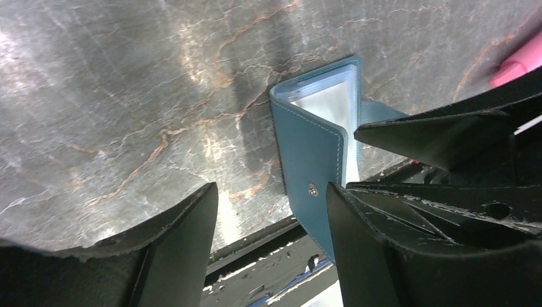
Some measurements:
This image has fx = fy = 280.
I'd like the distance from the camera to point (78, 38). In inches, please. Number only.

4.9

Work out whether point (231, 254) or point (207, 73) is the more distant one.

point (231, 254)

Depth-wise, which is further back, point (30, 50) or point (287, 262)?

point (287, 262)

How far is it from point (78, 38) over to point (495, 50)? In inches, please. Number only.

16.5

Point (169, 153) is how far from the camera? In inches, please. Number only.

6.7

